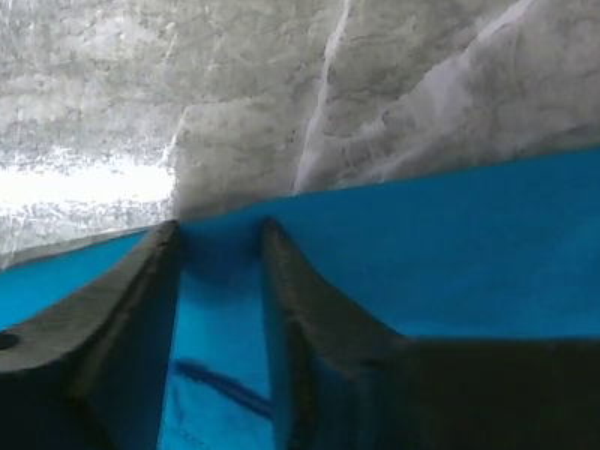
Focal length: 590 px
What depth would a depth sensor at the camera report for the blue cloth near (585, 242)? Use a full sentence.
Seen from the camera, the blue cloth lies at a depth of 138 mm.

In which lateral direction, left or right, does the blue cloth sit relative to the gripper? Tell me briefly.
Measured against the claw, the blue cloth lies right.

